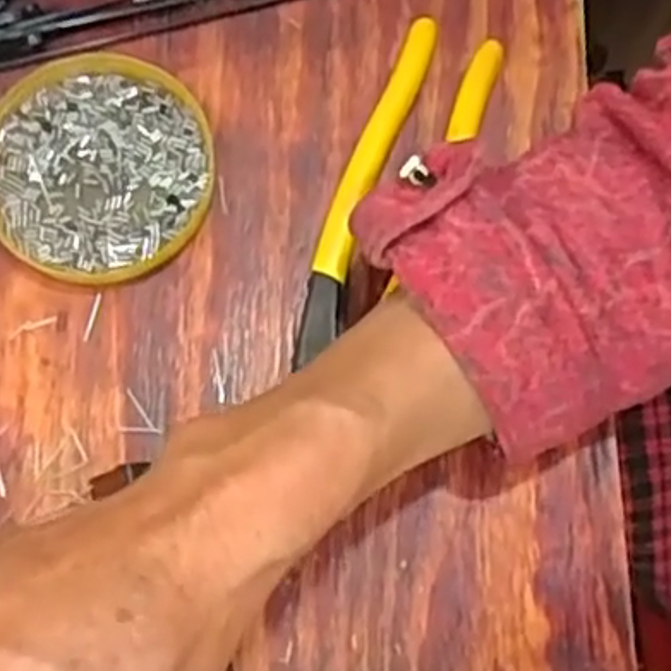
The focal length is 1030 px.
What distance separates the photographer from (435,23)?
1.246 feet

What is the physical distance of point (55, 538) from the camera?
0.271 m

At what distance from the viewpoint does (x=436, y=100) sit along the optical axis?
15.06 inches

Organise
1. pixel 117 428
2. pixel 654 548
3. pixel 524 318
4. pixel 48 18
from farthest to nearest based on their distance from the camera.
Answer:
1. pixel 654 548
2. pixel 48 18
3. pixel 117 428
4. pixel 524 318

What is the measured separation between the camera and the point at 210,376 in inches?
13.98

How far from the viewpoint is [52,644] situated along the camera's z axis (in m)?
0.248

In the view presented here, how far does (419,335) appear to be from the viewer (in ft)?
0.952

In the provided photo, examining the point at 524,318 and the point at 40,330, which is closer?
the point at 524,318

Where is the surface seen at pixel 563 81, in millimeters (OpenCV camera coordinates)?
(84, -94, 388)

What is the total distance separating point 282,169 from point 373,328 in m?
0.106

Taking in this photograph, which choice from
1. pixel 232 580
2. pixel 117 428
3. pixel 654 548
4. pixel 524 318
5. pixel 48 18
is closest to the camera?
pixel 232 580

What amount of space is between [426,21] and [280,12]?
56 mm

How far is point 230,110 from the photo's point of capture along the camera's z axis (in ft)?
1.254

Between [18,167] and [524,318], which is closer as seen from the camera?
[524,318]

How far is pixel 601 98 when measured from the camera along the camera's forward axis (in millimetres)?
322

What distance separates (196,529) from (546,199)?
0.446 feet

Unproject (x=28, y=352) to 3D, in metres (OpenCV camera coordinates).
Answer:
(-0.107, 0.006, 0.357)

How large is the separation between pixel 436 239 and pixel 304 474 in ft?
0.264

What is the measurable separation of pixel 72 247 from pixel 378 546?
0.486 ft

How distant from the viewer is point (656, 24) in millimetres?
788

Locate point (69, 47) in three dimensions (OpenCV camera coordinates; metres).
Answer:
(-0.099, -0.107, 0.382)

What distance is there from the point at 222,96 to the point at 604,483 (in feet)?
0.635

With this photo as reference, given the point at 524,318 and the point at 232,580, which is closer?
the point at 232,580
